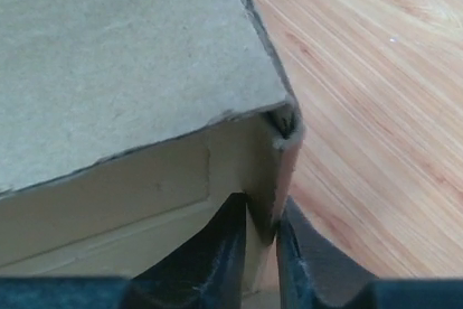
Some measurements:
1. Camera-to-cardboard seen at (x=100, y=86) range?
8.1 cm
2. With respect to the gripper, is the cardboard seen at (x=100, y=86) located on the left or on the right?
Left
